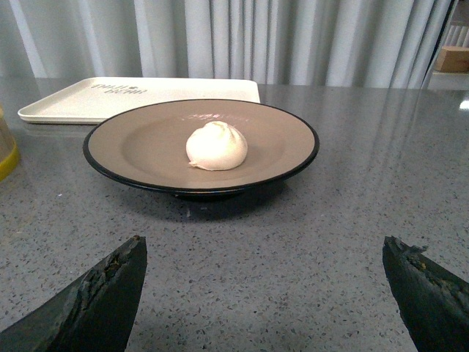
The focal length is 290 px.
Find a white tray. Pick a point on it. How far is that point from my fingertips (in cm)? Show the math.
Where the fingertips would meet: at (257, 245), depth ≈ 10.0 cm
White tray: at (95, 99), depth ≈ 55.6 cm
Forward = object depth - fingertip depth = 55.6 - 10.0 = 45.6 cm
Right of the fingertips ≈ -27.4 cm
Down from the fingertips ≈ -17.6 cm
Total distance = √(forward² + right² + down²) = √(45.6² + (-27.4)² + (-17.6)²) = 56.0 cm
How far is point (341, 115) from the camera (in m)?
0.52
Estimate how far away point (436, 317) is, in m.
0.08
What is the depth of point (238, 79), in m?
0.69
